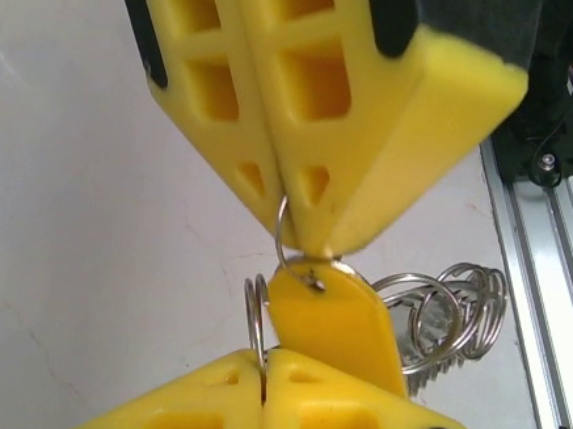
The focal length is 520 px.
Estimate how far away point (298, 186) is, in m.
0.075
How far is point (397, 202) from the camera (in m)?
0.079
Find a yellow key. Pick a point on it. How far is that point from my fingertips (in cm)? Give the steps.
Where the fingertips would meet: at (266, 377), depth: about 9.4 cm
Yellow key: at (329, 318), depth: about 8.4 cm
Ahead = object depth - fingertip depth = 8.4 - 9.4 = -1.0 cm
Right of the fingertips: about 1.0 cm
Down from the fingertips: about -1.3 cm
Straight-line distance = sqrt(ahead^2 + right^2 + down^2) = sqrt((-1.0)^2 + 1.0^2 + (-1.3)^2) = 1.9 cm
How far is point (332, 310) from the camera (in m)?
0.083
